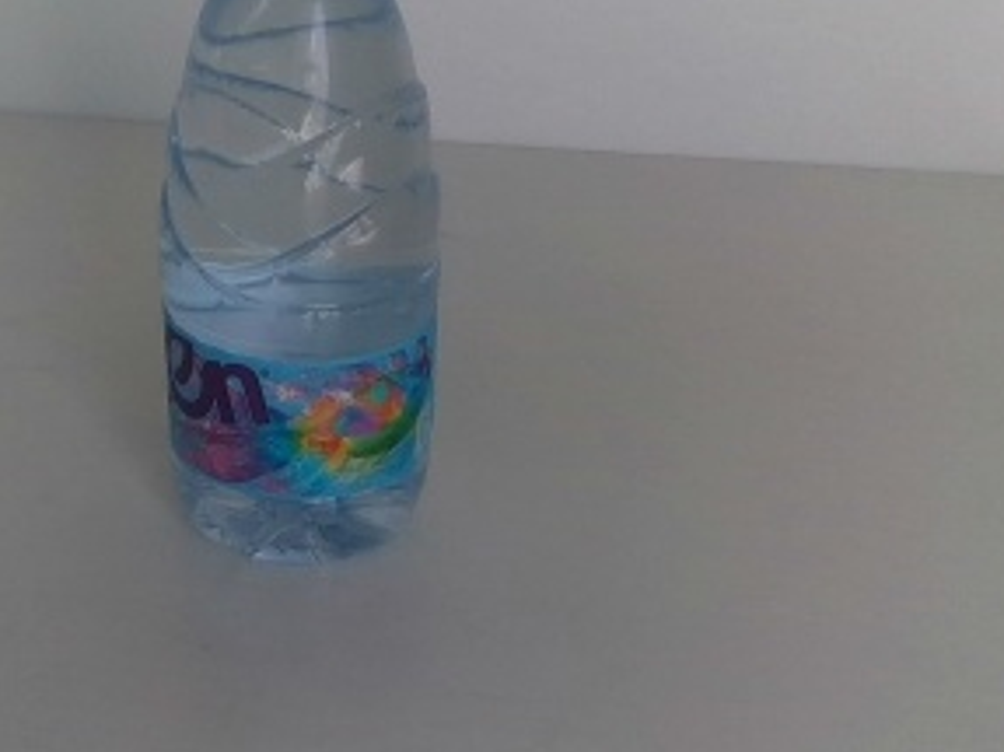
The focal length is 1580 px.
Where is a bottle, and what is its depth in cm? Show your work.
Location: (302, 190)
Edge pixels: (166, 195), (435, 195)
Size in pixels = 435 - 166 = 269 px
True size ≈ 6.1 cm
Depth = focal length · true size / size in pixels = 1580 · 6.1 / 269 = 35.8 cm
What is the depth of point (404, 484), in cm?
39.0
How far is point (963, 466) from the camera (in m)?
0.445
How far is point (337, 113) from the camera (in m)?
0.334
